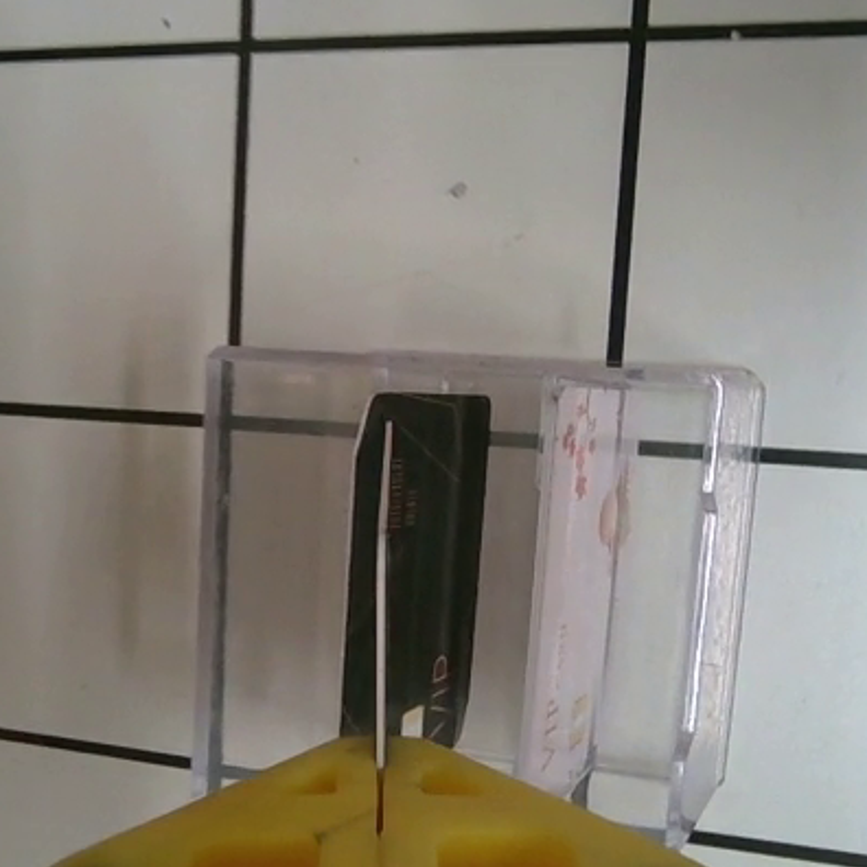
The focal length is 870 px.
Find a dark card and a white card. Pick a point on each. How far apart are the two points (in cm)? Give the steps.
Dark card: pixel (436, 530), depth ~ 18.7 cm
White card: pixel (581, 574), depth ~ 18.6 cm
Gap in the image plane ~ 3.2 cm
Depth gap = 18.7 - 18.6 = 0.1 cm
Total distance = sqrt(gap in the image plane**2 + depth gap**2) = sqrt(3.2**2 + 0.1**2) = 3.2 cm
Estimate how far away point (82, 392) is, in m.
0.248
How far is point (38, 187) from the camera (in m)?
0.244
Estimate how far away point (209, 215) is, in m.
0.235
